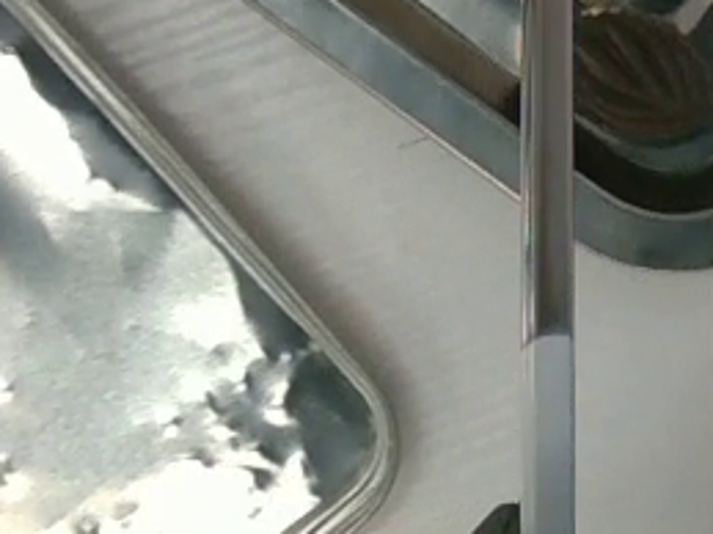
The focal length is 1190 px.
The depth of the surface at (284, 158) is 25.6 centimeters.
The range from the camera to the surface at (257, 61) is 25.5 centimeters.
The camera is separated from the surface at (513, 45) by 24.6 centimeters.
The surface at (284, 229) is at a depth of 25.7 centimeters.
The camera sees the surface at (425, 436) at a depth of 25.7 centimeters.
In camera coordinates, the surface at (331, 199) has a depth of 25.6 centimeters.
